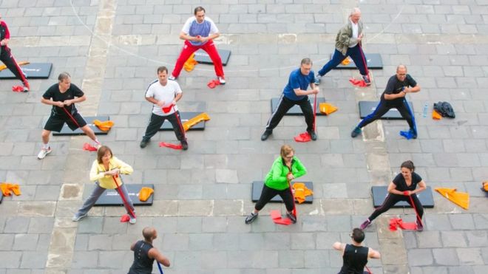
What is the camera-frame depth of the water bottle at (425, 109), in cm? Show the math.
Edge pixels: (426, 103), (424, 117)
Real size across the line of sight ~ 26.7 cm
Size in pixels = sqrt((426 - 424)**2 + (117 - 103)**2) = 14 px
Focal length ~ 590 px
Distance from the camera = focal length * real size / size in pixels = 590 * 26.7 / 14 = 1125.2 cm
